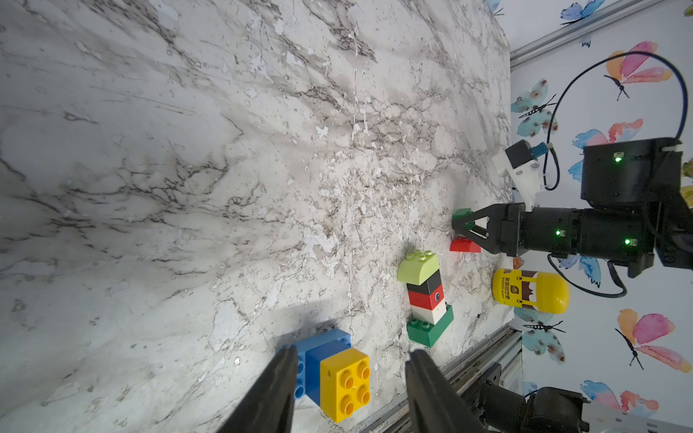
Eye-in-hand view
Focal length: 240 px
the yellow brick @ (344, 381) distance from lens: 160 mm.
left/right shift for the yellow brick @ (344, 381): 3 mm to the left.
left/right shift for the loose red brick @ (465, 245): 185 mm to the right.
forward gap from the jaw tips along the tool axis to the loose red brick @ (465, 245): 267 mm.
